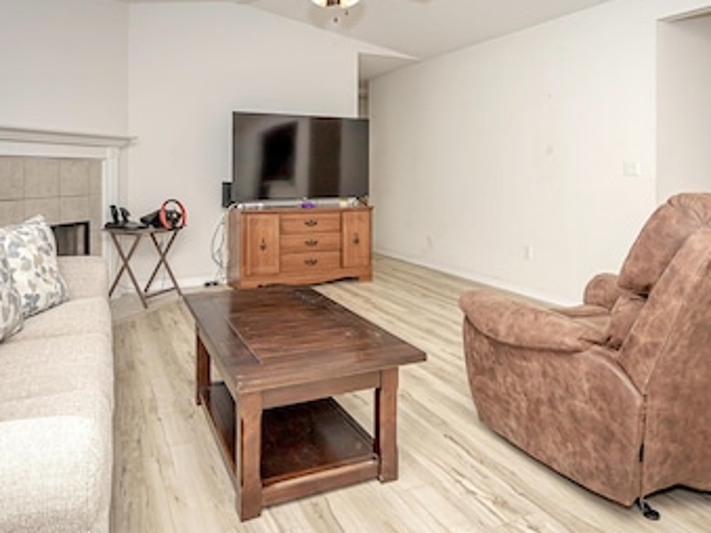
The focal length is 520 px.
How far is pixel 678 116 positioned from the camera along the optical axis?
3.69 meters

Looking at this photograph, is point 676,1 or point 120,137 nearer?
point 676,1

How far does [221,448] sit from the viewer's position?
2068mm

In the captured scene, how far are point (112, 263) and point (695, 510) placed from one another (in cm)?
433

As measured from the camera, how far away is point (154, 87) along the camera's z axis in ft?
15.0

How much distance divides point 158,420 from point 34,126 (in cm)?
265

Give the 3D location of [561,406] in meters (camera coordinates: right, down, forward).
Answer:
(0.69, 0.45, 1.85)

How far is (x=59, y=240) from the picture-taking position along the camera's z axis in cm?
411

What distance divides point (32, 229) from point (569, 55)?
13.2ft

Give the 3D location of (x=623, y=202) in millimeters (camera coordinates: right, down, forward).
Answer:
(1992, -504, 3894)

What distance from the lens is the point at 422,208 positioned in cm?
618

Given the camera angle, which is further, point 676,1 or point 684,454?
point 676,1

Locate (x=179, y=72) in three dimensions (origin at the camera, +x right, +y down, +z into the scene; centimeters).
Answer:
(-166, -184, 465)

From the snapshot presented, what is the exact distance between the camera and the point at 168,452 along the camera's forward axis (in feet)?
6.95

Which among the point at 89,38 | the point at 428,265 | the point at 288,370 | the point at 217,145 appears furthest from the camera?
the point at 428,265

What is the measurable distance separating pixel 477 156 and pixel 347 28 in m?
1.87

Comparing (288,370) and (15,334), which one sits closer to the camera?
(288,370)

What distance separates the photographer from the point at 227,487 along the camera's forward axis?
6.27 feet

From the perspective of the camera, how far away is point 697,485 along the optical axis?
1.78 metres

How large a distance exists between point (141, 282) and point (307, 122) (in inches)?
84.2

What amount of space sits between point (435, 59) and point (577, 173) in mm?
2316

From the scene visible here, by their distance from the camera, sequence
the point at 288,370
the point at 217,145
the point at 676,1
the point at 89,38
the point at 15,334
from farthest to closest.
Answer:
the point at 217,145
the point at 89,38
the point at 676,1
the point at 15,334
the point at 288,370

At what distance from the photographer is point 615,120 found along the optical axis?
152 inches
